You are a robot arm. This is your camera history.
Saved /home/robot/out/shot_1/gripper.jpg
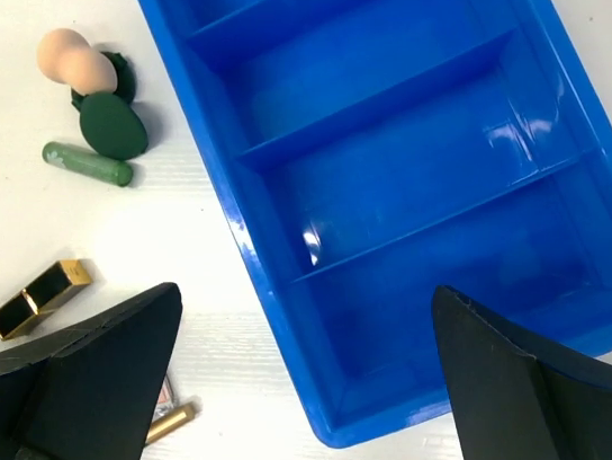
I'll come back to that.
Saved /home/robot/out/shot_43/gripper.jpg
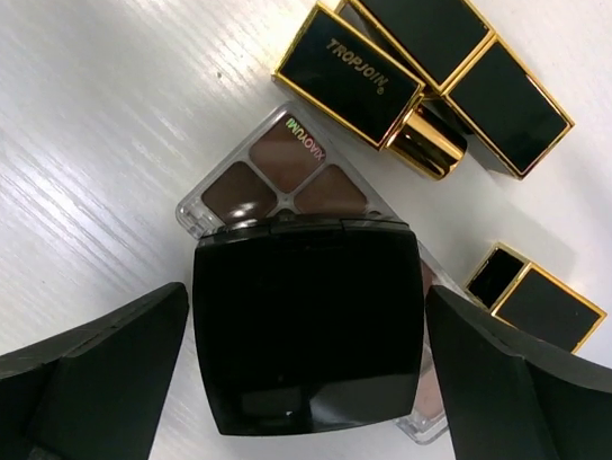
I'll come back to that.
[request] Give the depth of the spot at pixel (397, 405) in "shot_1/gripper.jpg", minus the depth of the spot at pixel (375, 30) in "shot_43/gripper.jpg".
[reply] 0.111 m
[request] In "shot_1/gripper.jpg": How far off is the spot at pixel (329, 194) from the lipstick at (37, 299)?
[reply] Roughly 0.232 m
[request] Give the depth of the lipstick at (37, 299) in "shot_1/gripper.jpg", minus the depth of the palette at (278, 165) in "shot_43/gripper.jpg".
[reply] 0.194 m
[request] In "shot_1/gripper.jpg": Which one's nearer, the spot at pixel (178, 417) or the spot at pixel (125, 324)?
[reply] The spot at pixel (125, 324)
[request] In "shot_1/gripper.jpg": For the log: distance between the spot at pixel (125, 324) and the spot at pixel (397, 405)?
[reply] Roughly 0.165 m
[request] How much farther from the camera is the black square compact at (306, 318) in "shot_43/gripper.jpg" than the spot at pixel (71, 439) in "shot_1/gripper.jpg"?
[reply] 0.033 m
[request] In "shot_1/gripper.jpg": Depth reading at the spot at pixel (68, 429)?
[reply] Roughly 0.087 m
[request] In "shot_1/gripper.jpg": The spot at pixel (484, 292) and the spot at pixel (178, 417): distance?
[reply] Roughly 0.237 m
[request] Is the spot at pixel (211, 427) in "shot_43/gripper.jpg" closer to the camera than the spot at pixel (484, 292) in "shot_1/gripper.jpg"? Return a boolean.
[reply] True
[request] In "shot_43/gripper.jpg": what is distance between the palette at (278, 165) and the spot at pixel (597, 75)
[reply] Roughly 0.112 m
